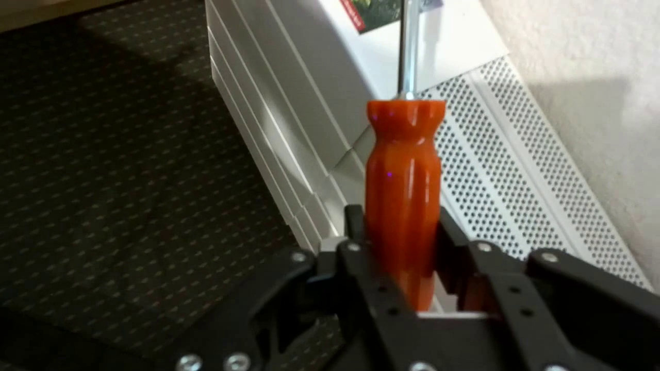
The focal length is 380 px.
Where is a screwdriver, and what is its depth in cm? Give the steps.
Pixel: (402, 192)
Edges: (371, 152), (438, 156)
Size in the image = √((438 − 371)² + (156 − 152)²) = 67 px
True size ≈ 2.5 cm
Distance from the camera = focal length × true size ÷ size in the image = 380 × 2.5 ÷ 67 = 14.2 cm
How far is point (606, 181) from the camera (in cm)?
27.1
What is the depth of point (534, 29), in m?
0.27
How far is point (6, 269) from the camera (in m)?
0.71
